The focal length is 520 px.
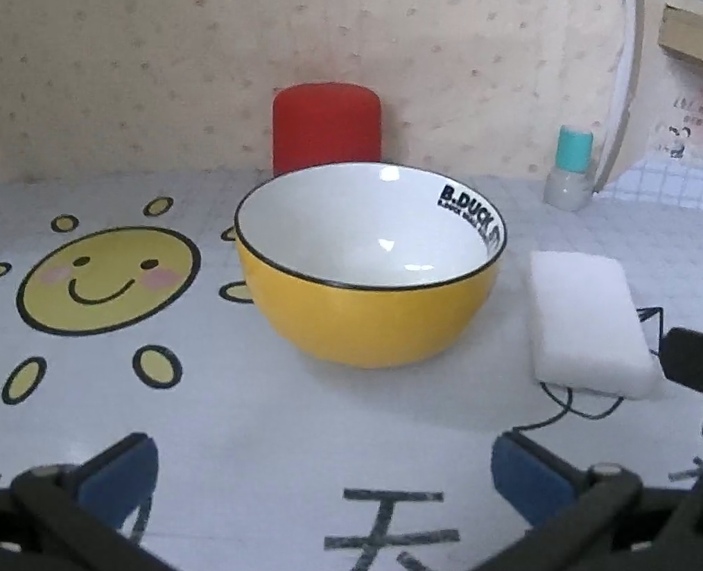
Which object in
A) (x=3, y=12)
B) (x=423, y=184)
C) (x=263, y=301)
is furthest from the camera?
(x=3, y=12)

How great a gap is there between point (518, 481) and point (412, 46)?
1.085 ft

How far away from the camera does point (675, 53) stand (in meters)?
0.304

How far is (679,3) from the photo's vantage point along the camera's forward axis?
290 mm

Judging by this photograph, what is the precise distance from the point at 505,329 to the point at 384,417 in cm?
8.5

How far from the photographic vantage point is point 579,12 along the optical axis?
323 mm

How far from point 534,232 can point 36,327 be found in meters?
0.316

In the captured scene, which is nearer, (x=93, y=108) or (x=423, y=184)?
(x=423, y=184)

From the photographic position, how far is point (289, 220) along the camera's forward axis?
0.241 meters

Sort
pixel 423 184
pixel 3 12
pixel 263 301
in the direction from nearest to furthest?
pixel 263 301 < pixel 423 184 < pixel 3 12

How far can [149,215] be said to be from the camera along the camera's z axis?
348mm

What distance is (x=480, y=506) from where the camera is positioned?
16.8 centimetres

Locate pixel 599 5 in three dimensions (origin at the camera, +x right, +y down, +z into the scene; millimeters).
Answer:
(192, -215, 317)

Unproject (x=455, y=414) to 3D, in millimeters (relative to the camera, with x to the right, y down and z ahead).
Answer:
(43, 52, 204)

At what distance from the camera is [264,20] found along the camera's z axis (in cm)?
34.0

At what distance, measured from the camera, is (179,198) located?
368 millimetres

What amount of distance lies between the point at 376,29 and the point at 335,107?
3.23 inches

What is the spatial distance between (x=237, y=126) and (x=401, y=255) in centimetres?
21.3

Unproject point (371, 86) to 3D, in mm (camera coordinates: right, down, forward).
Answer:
(17, -152, 372)

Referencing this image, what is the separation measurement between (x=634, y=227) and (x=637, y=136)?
0.080 m

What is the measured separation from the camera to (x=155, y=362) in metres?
0.226

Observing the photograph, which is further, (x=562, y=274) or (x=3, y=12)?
(x=3, y=12)
